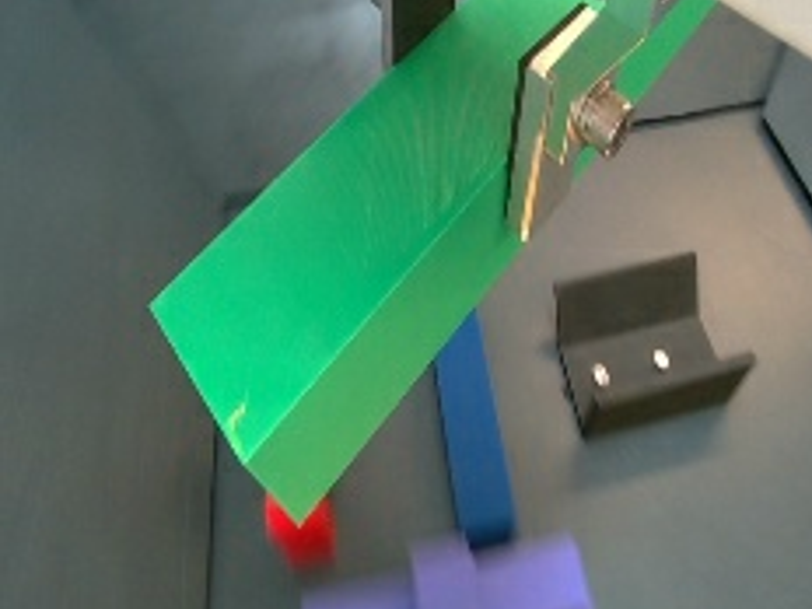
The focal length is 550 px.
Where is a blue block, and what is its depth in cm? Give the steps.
Location: (474, 449)
Edge pixels: (446, 435), (498, 426)
Size in pixels = √((498 - 446)² + (435 - 426)²) = 53 px
True size ≈ 3.6 cm
Distance from the camera = focal length · true size / size in pixels = 550 · 3.6 / 53 = 37.4 cm
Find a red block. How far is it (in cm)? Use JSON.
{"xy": [313, 544], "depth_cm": 35.3}
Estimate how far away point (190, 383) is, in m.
0.412
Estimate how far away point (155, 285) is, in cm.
42.2
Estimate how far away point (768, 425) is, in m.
0.413
